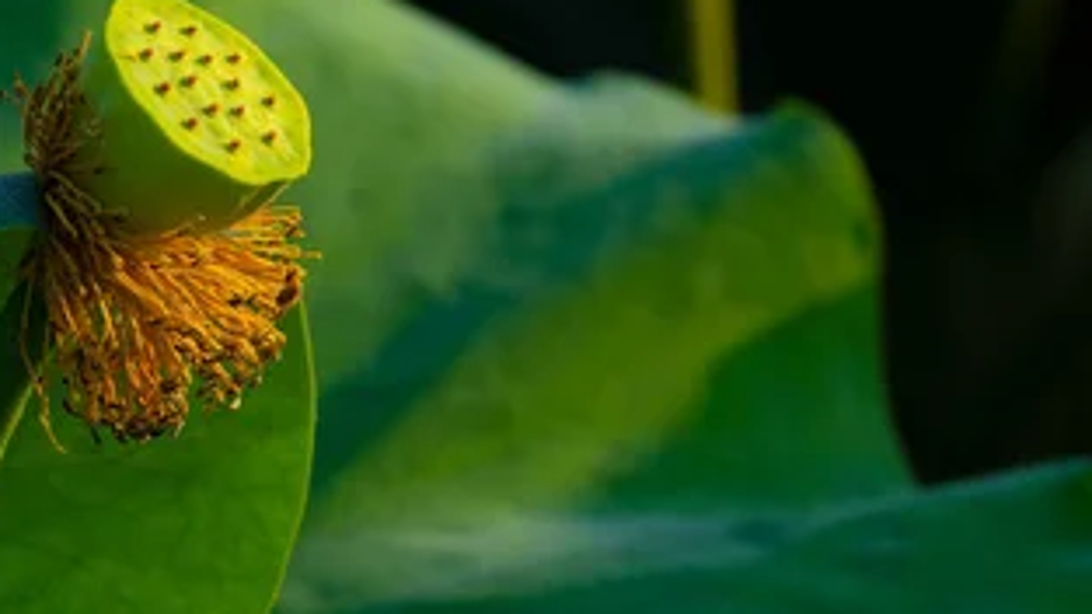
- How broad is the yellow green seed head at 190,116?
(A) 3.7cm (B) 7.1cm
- A
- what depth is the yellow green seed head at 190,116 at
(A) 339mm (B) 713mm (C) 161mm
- B
